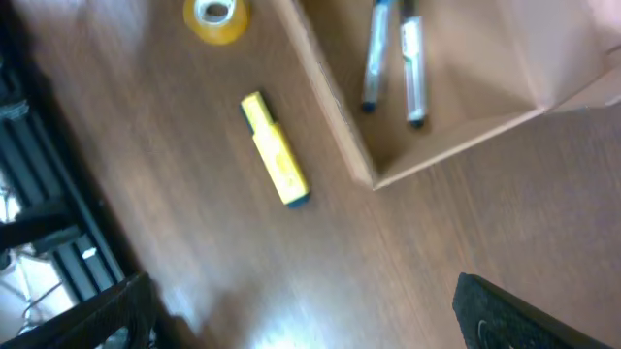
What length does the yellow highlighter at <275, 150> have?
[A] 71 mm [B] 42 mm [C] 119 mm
[C]

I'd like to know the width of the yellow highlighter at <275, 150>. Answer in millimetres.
28 mm.

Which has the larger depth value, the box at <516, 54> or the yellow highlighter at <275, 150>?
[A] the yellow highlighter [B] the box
[A]

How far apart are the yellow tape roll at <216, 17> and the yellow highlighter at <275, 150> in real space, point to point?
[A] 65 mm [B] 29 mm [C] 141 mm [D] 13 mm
[C]

